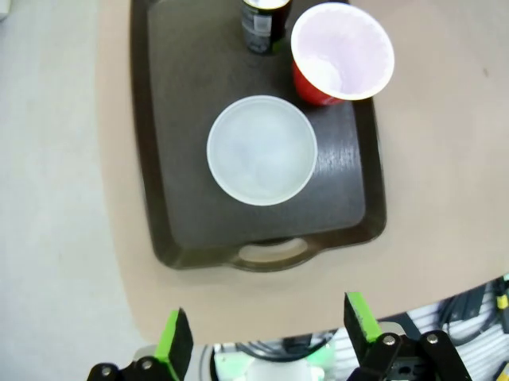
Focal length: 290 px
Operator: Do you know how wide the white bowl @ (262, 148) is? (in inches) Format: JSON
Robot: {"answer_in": 4}
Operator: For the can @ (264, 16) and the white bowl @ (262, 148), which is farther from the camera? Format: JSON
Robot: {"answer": "white bowl"}
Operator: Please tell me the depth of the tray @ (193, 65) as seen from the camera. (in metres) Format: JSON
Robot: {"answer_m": 0.33}
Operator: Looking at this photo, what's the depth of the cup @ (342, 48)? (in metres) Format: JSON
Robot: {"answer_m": 0.28}
